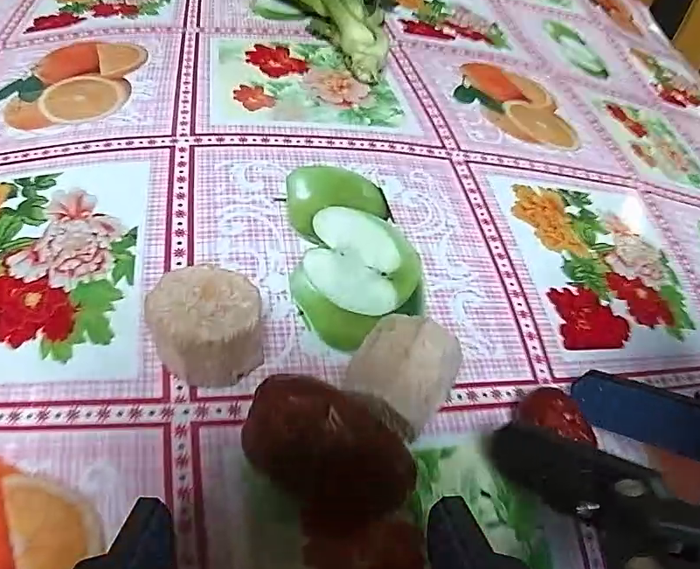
quick check: the spot at 615,414 or the spot at 436,202 closer to cam?
the spot at 615,414
quick check: the spot at 549,328 or the spot at 199,275 closer to cam?
the spot at 199,275
quick check: the spot at 372,366 or the spot at 322,361 closer to cam?
the spot at 372,366
Guess how far the spot at 689,225 is from the lens. Use centimeters. No need to be exact.
~28 cm
